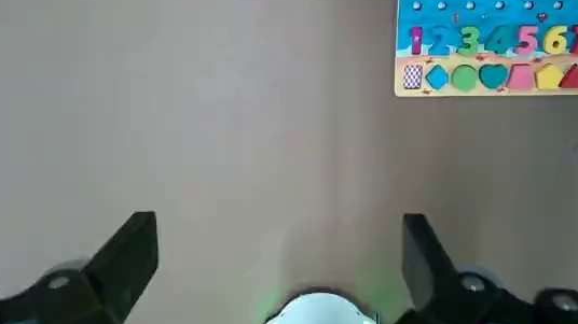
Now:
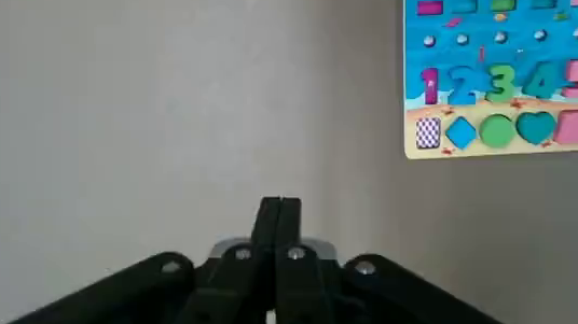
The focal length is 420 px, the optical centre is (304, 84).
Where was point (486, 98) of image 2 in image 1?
[457, 51]
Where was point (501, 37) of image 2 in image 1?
[471, 5]
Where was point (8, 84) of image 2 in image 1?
[93, 24]
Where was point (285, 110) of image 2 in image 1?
[305, 54]
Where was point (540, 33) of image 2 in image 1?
[500, 4]
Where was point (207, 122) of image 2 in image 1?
[245, 60]
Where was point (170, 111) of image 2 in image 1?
[217, 51]
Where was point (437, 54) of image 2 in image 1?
[422, 16]
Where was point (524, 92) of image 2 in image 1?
[486, 48]
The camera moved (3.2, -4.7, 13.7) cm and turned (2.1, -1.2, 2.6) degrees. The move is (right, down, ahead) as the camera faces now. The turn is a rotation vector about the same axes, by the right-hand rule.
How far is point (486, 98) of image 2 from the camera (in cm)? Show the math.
In image 1: (457, 51)
Lens distortion: small
Without the rotation = (457, 51) rotated by (-2.1, 1.2, -2.6) degrees = (465, 59)
Parallax in y = 59 − 98 = -39 px
Pixels from centre = 59 − 84 = -25 px
Depth = (focal length × move down − pixels from centre × move ahead) / parallax = (420 × (-4.7) − (-25) × 13.7) / (-39) = (-1974 − (-342.5)) / (-39) = -1631.5 / (-39) = 41.8 cm
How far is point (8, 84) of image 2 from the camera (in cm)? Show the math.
In image 1: (93, 24)
Lens distortion: small
Without the rotation = (93, 24) rotated by (-2.1, 1.2, -2.6) degrees = (103, 49)
Parallax in x = 103 − 8 = 95 px
Pixels from centre = 103 − 304 = -201 px
Depth = (focal length × move right − pixels from centre × move ahead) / parallax = (420 × 3.2 − (-201) × 13.7) / 95 = (1344 − (-2753.7)) / 95 = 4097.7 / 95 = 43.1 cm
